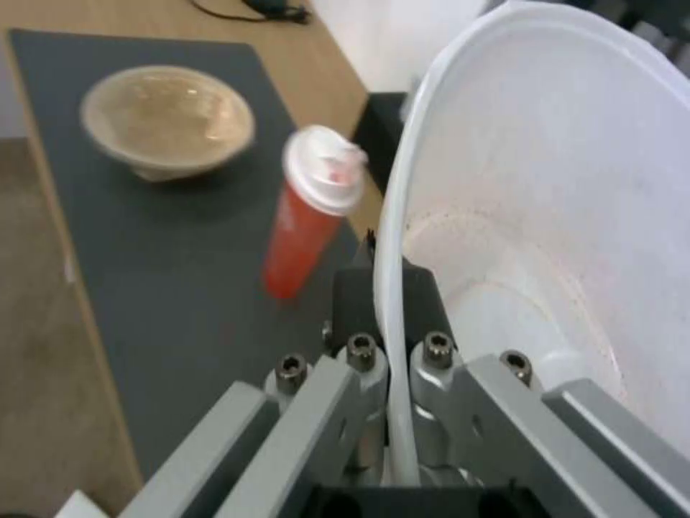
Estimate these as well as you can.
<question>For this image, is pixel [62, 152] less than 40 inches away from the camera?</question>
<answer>Yep.</answer>
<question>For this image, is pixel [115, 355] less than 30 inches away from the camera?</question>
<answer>Yep.</answer>
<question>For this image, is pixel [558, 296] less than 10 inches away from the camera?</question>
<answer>Yep.</answer>
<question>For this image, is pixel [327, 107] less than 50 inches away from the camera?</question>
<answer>Yep.</answer>
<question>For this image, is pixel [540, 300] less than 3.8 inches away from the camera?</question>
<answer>Nope.</answer>
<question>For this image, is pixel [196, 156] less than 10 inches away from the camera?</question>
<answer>Nope.</answer>
